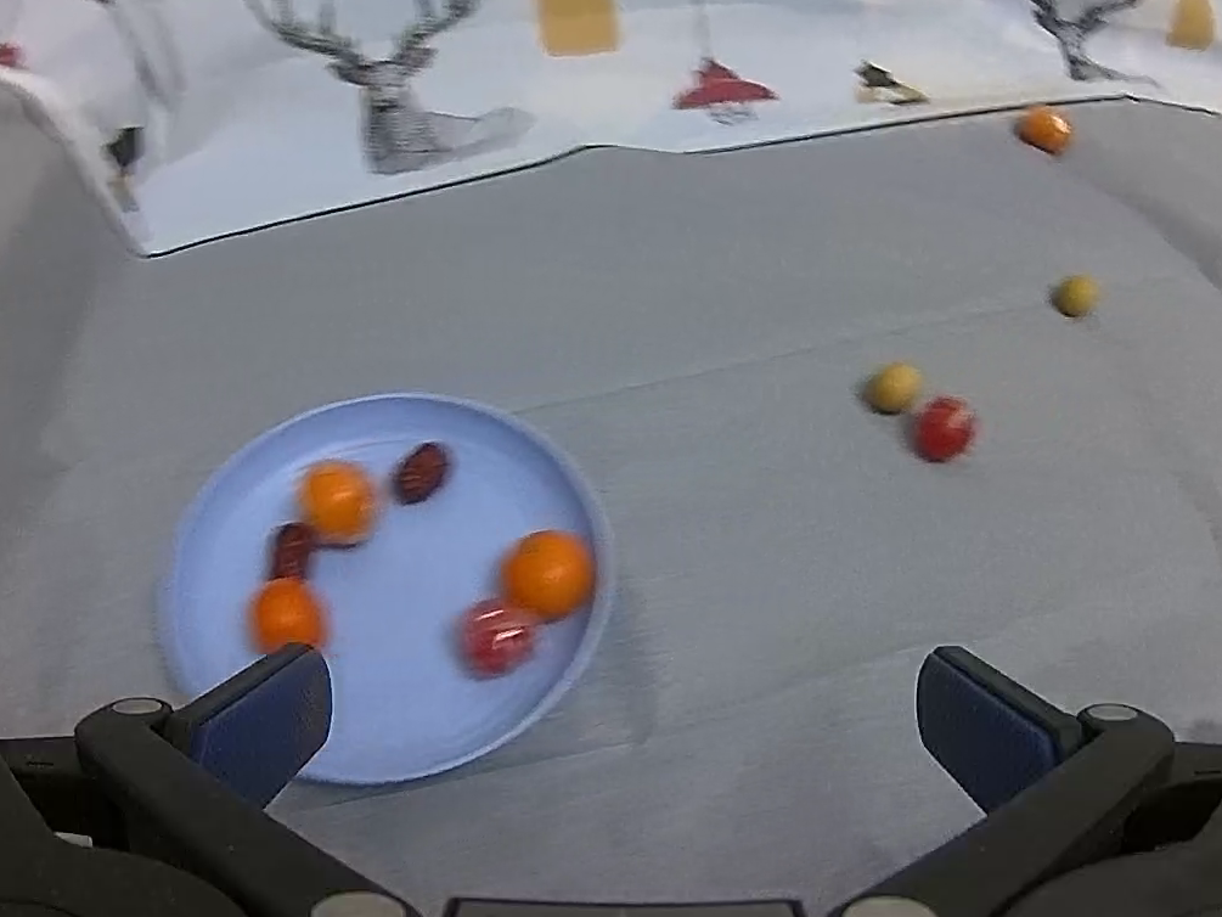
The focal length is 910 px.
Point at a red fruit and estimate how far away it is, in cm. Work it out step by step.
Pixel: (497, 635)
Opposite edges: (460, 638), (535, 638)
Apparent span = 535 - 460 = 75 px
Actual span ~ 3.1 cm
Distance = focal length * actual span / apparent span = 910 * 3.1 / 75 = 37.6 cm
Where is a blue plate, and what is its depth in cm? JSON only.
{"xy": [410, 713], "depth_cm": 35.1}
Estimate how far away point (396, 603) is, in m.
0.383
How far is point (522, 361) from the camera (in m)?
0.488
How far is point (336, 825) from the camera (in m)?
0.320
